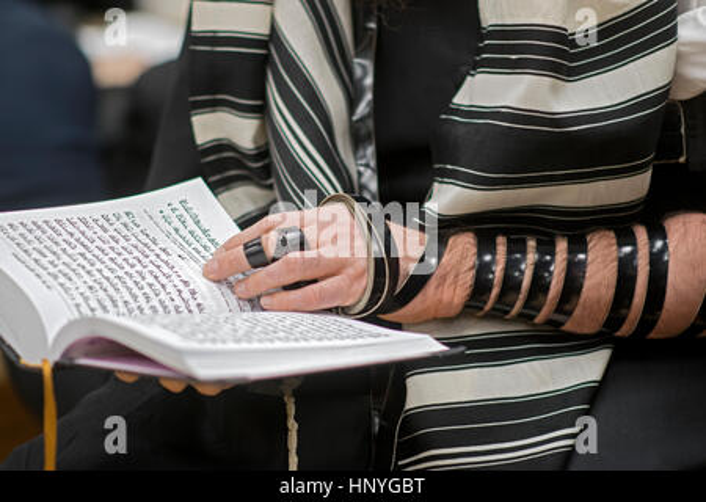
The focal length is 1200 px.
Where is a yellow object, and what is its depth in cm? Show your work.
Position in the image: (49, 418)
Edges: (46, 360), (50, 469)
Size in the image = √((50 − 46)² + (469 − 360)²) = 109 px
Real size ≈ 6.2 cm
Depth = focal length × real size ÷ size in the image = 1200 × 6.2 ÷ 109 = 68.3 cm
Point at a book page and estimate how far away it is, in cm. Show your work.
Position in the image: (237, 344)
Edges: (52, 347), (444, 347)
Size in the image = 444 − 52 = 392 px
Real size ≈ 21.2 cm
Depth = focal length × real size ÷ size in the image = 1200 × 21.2 ÷ 392 = 64.9 cm
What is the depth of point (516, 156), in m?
0.80
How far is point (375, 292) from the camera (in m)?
0.76
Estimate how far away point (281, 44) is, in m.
0.88
